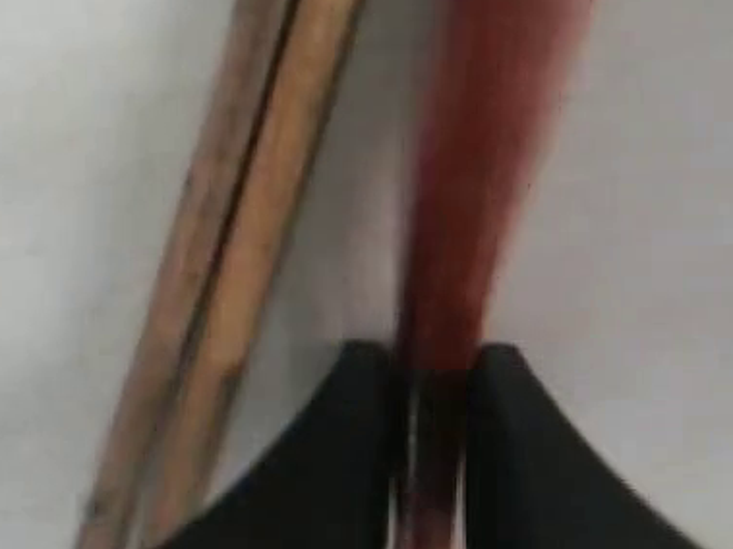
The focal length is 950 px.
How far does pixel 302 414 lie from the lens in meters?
0.10

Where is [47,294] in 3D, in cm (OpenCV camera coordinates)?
(-3.7, 0.2, 11.2)

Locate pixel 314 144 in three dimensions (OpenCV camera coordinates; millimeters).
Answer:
(-6, -15, 105)

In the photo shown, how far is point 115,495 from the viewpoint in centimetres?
12.5

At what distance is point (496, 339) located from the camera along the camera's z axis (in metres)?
0.12

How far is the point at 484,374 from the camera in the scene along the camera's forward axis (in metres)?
0.11

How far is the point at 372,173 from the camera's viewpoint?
0.355ft

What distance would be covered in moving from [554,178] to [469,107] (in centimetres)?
1.6

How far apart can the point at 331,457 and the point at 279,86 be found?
0.04 meters

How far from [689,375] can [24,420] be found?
8.4 centimetres

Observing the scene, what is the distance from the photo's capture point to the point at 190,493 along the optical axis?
125mm

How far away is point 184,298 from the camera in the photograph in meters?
0.11

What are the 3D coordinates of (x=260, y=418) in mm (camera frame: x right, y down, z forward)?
(-13, 18, 123)

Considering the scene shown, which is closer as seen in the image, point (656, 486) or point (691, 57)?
point (691, 57)

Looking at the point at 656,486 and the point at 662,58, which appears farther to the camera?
the point at 656,486

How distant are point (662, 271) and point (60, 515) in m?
0.08

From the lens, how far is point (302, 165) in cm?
10.7

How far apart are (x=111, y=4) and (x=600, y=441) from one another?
8.2 centimetres

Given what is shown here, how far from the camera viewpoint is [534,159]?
10.8cm
